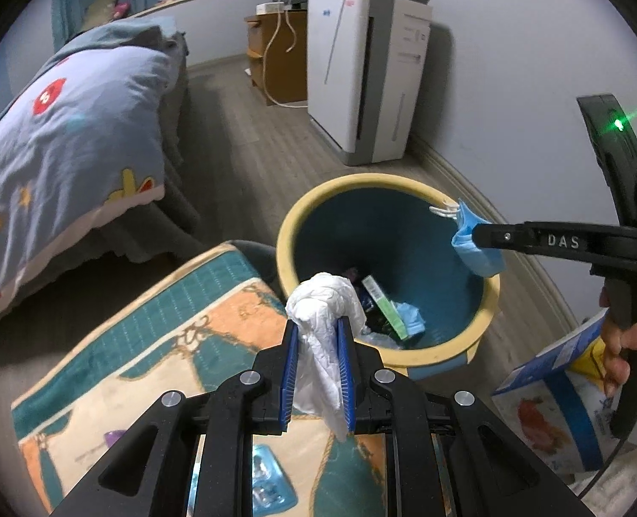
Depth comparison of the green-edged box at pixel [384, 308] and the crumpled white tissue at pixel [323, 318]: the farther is the green-edged box.
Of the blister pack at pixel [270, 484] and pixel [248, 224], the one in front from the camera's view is the blister pack at pixel [270, 484].
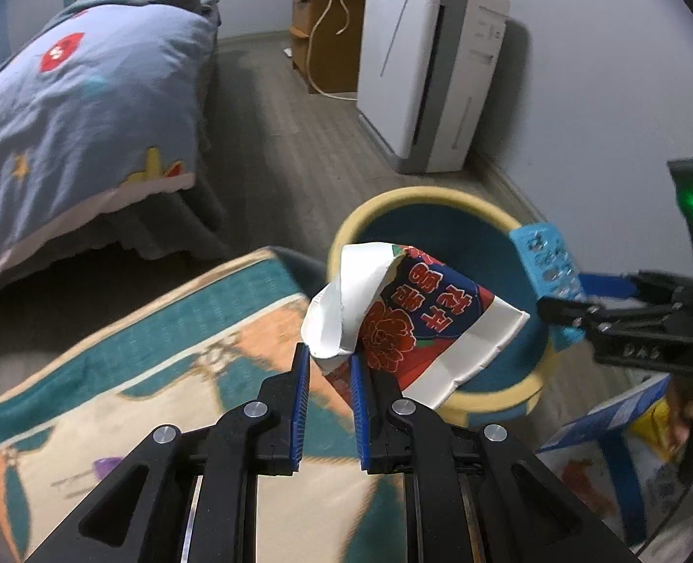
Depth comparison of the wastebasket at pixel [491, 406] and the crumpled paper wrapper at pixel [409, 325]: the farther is the wastebasket.
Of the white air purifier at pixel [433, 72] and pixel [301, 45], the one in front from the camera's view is the white air purifier at pixel [433, 72].
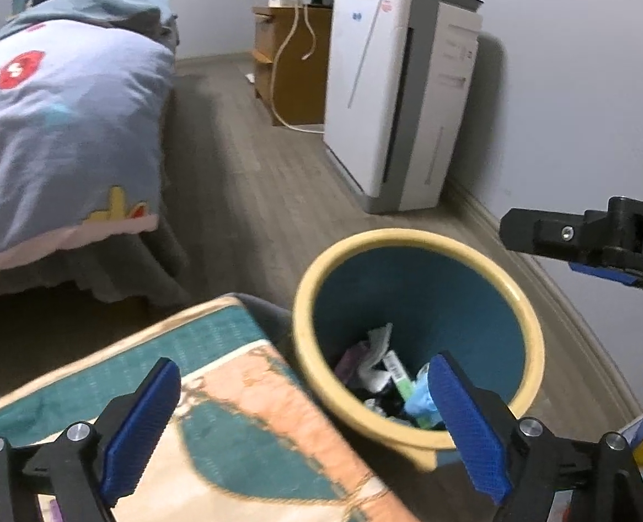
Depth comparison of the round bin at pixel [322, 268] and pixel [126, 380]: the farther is the round bin at pixel [322, 268].
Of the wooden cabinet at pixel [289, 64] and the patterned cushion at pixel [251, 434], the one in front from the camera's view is the patterned cushion.
